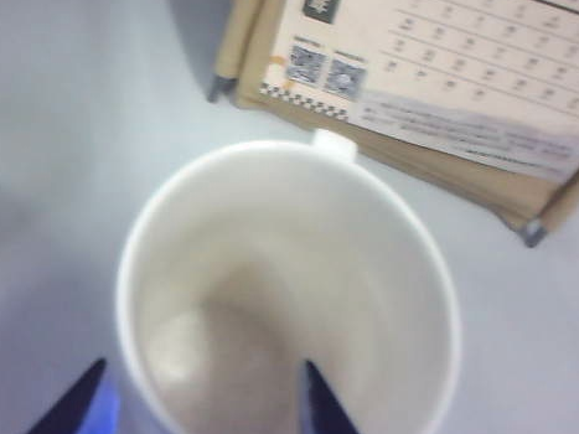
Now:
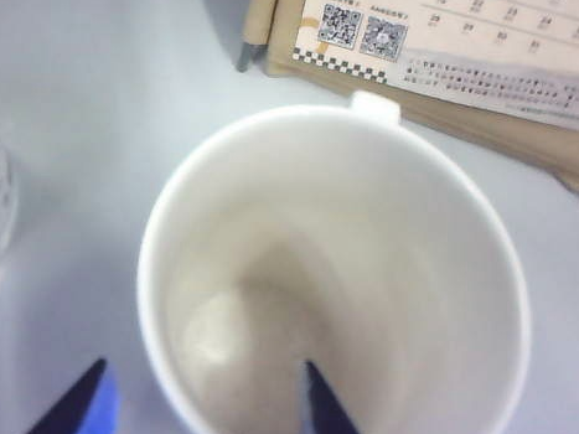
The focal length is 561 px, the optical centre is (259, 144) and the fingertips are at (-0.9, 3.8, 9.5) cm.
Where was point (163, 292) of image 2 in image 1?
[138, 308]
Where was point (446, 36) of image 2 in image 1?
[401, 81]
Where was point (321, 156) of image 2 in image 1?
[286, 187]
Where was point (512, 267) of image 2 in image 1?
[446, 291]
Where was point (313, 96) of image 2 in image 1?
[278, 129]
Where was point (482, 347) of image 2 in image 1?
[419, 362]
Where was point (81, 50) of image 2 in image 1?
[58, 75]
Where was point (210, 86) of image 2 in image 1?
[181, 115]
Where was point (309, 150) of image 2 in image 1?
[275, 181]
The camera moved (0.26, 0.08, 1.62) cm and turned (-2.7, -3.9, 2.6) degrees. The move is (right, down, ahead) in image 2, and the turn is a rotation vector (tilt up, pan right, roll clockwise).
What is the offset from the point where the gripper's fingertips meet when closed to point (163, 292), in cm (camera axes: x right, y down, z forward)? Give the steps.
In image 1: (138, 308)
Lens distortion: small
Corrected for the turn = (138, 308) rotated by (2.7, 3.9, -2.6) degrees = (185, 282)
Disparity in x = 185 − 163 = 22 px
Pixels from centre = 185 − 259 = -74 px
Depth = (focal length × move right − pixels from centre × move ahead) / disparity = (561 × 0.26 − (-74) × 1.62) / 22 = (145.86 − (-119.88)) / 22 = 265.74 / 22 = 12.1 cm
Right of the camera = (x − centre x) × depth / focal length = (163 − 259) × 12.1 / 561 = -2.1 cm
Down from the camera = (y − centre y) × depth / focal length = (292 − 144) × 12.1 / 561 = 3.2 cm
Offset = (right, down, depth) − fingertips = (-2.1, 3.2, 12.1) − (-0.9, 3.8, 9.5) = (-1.2, -0.6, 2.6) cm
Between the fingers? no
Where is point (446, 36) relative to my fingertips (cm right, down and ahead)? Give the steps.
In image 1: (401, 81)
Lens distortion: small
Corrected for the turn = (401, 81) rotated by (2.7, 3.9, -2.6) degrees = (440, 45)
Disparity in y = 45 − 36 = 9 px, too small to triangulate
Estimated depth ≈ 25.5 cm
Right of the camera = (x − centre x) × depth / focal length = (446 − 259) × 25.5 / 561 = 8.5 cm
Down from the camera = (y − centre y) × depth / focal length = (36 − 144) × 25.5 / 561 = -4.9 cm
Offset = (right, down, depth) − fingertips = (8.5, -4.9, 25.5) − (-0.9, 3.8, 9.5) = (9.4, -8.7, 16.0) cm
Between the fingers? no
